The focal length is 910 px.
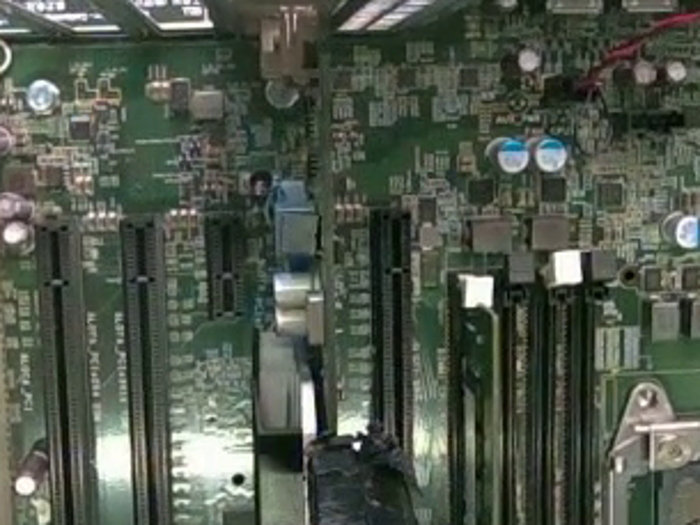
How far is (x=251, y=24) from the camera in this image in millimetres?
196

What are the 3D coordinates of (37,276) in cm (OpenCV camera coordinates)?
(-7.6, 0.3, 21.8)

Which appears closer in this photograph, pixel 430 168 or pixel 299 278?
pixel 299 278

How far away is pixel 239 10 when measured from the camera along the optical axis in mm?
168

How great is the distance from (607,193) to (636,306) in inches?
1.20

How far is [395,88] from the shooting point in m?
0.223

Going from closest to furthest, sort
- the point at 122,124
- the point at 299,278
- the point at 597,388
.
the point at 299,278
the point at 122,124
the point at 597,388

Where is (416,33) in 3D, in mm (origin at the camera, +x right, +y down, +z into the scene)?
(16, -57, 221)

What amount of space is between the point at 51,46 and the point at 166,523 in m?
0.123

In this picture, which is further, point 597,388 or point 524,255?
point 597,388

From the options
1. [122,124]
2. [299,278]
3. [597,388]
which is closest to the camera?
[299,278]

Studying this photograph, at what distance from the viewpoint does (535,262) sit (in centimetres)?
22.6

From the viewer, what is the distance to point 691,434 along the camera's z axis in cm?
24.4

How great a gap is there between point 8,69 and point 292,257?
0.100m

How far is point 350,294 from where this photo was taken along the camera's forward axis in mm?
229

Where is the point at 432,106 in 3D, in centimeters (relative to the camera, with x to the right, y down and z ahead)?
(2.0, -3.9, 22.5)

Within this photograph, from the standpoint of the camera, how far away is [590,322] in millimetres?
233

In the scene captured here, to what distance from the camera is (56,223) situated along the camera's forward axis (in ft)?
0.708

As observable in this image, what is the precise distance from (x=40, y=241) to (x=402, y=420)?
10.1 centimetres

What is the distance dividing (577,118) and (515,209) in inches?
1.10

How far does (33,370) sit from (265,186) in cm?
7.4

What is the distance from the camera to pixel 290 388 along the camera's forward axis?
16.8 centimetres

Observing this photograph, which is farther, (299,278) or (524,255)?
(524,255)
